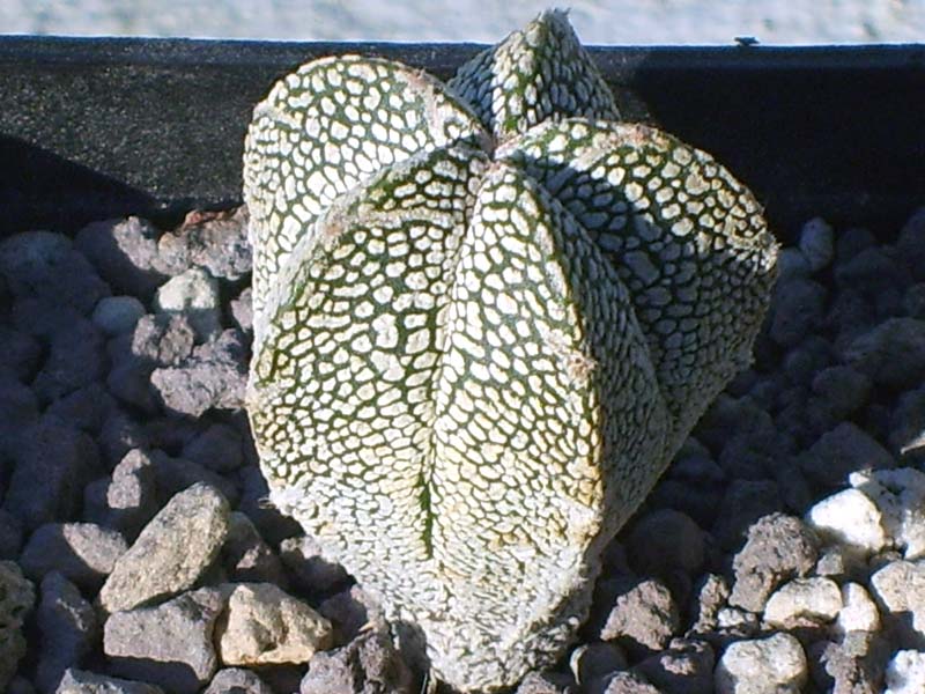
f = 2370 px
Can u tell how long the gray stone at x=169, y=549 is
1.5 centimeters
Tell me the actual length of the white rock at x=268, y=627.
1.0 centimeters
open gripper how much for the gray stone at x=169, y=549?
0.7 centimeters
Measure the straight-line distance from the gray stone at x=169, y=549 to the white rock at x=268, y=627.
1.2 centimeters
